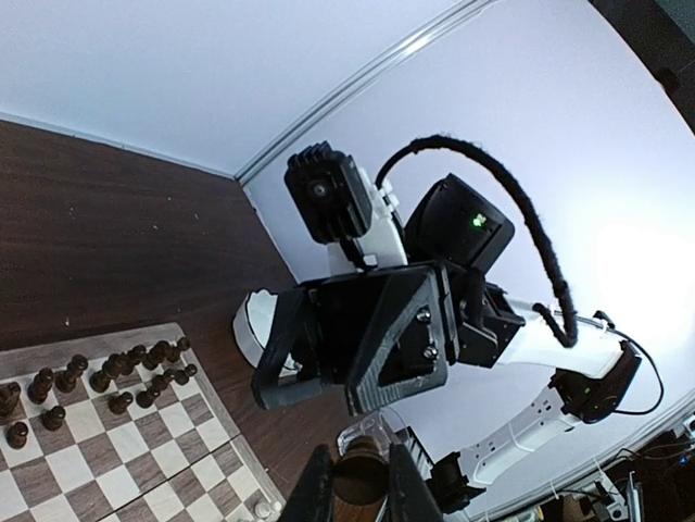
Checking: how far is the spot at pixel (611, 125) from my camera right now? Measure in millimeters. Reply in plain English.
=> The spot at pixel (611, 125) has a depth from the camera of 614mm.
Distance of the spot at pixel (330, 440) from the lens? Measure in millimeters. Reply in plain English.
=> From the lens, the spot at pixel (330, 440) is about 524mm away.
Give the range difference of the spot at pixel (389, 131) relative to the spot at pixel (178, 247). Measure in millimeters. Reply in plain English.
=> The extra depth of the spot at pixel (389, 131) over the spot at pixel (178, 247) is 275mm.
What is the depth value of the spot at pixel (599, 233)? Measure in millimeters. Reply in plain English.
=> Relative to the camera, the spot at pixel (599, 233) sits at a depth of 635mm.
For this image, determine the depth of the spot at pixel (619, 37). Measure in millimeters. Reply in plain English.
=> From where the picture was taken, the spot at pixel (619, 37) is about 588mm away.
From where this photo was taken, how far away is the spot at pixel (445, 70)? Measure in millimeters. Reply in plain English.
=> Along the camera's viewing axis, the spot at pixel (445, 70) is 725mm out.
